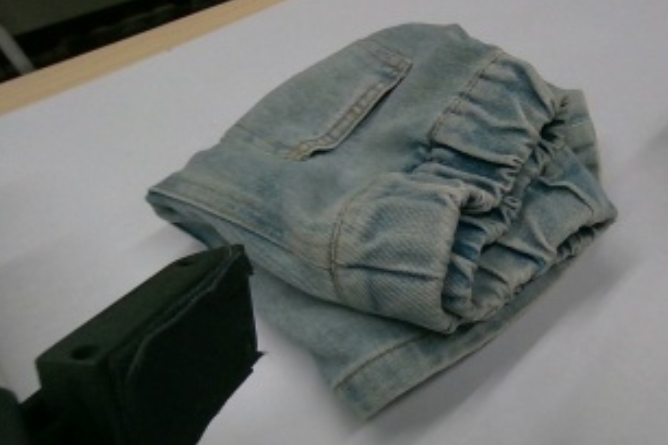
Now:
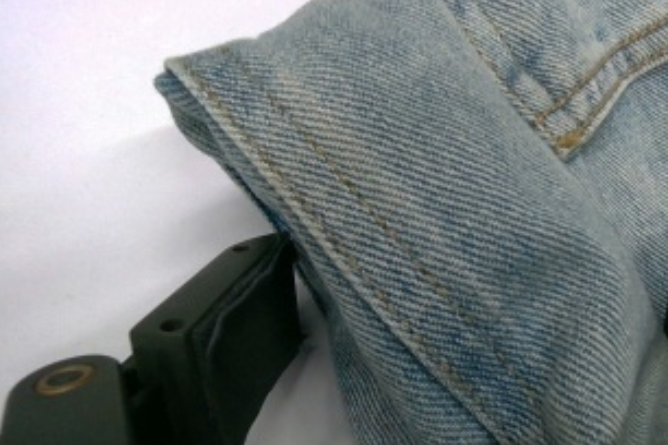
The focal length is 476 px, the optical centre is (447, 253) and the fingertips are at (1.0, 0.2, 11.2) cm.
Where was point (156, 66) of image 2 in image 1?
[145, 191]
